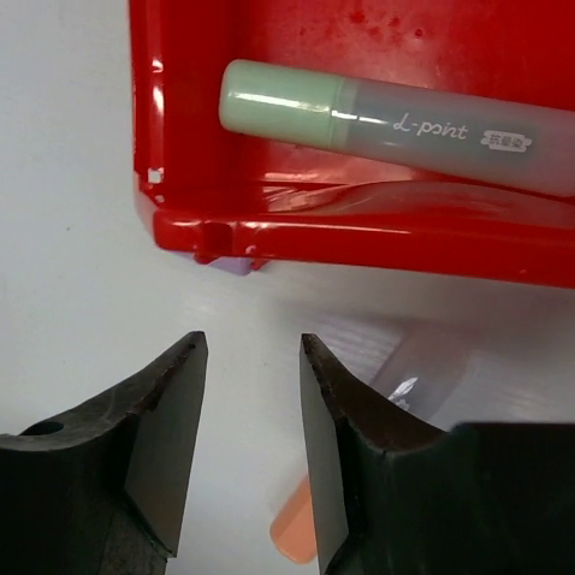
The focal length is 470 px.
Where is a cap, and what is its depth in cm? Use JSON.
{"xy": [280, 102], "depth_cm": 15.2}
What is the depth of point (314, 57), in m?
0.16
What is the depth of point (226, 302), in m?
0.20
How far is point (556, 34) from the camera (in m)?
0.14
